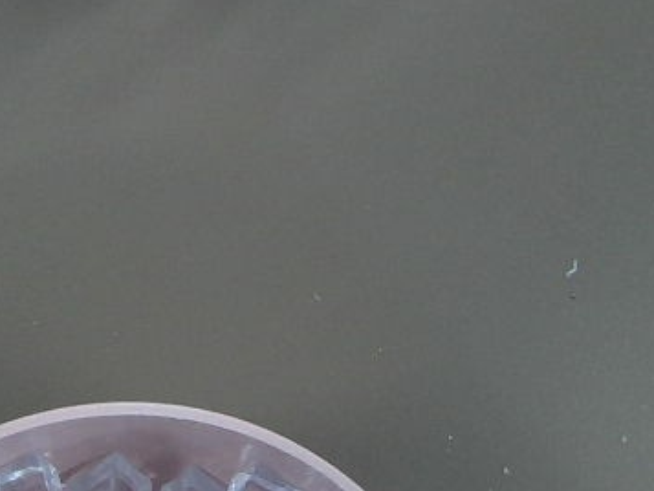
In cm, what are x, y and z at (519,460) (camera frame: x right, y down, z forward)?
(7.4, 8.4, 34.6)

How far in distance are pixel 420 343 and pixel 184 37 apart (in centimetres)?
15.5

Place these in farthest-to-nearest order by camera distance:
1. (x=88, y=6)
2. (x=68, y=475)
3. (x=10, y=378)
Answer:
(x=88, y=6) > (x=10, y=378) > (x=68, y=475)

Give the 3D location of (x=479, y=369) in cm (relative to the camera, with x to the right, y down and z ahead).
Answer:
(5.9, 4.9, 34.8)

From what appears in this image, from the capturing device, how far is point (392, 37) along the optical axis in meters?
0.358

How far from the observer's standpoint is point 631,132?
372 mm

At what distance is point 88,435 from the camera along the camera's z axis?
258mm

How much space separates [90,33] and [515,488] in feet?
0.808

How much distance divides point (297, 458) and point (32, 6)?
0.212 meters

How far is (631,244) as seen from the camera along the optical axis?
1.200 ft

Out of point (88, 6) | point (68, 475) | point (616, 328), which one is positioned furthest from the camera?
point (616, 328)

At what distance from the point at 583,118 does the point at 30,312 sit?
0.783 ft

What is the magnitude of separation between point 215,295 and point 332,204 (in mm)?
60

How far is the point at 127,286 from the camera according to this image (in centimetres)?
32.5

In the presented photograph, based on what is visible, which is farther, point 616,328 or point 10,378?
point 616,328

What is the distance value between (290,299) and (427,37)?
124 millimetres

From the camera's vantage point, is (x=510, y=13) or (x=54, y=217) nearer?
(x=54, y=217)

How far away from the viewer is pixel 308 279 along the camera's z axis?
33.9 cm

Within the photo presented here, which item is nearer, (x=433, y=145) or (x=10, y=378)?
(x=10, y=378)

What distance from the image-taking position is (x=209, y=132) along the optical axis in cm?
33.9

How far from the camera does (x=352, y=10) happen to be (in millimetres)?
356

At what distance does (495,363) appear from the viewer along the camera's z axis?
0.349 m

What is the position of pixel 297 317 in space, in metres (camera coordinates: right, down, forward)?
(-0.012, 0.028, 0.336)
